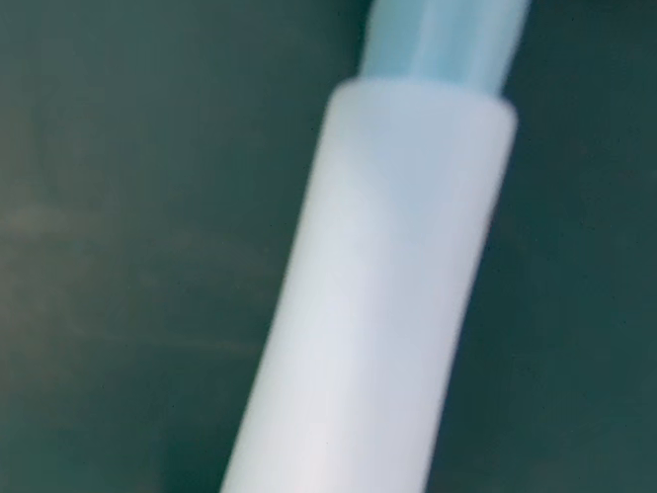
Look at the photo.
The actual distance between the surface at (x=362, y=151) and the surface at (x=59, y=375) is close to 0.043m.
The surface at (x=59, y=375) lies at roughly 0.078m from the camera.
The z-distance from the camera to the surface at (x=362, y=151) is 0.069m.
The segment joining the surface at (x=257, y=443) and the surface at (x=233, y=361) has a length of 0.015m.
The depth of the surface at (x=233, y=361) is 0.082m.
